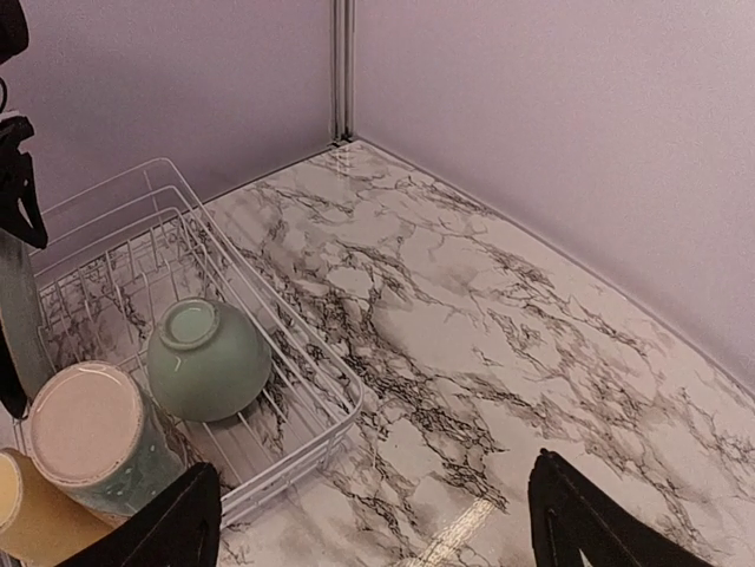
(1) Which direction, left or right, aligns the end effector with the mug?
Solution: left
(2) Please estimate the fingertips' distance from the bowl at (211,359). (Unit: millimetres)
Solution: approximately 238 mm
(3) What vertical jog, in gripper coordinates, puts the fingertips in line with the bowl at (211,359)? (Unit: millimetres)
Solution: 98 mm down
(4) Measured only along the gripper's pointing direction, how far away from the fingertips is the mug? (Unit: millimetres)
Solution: approximately 51 mm
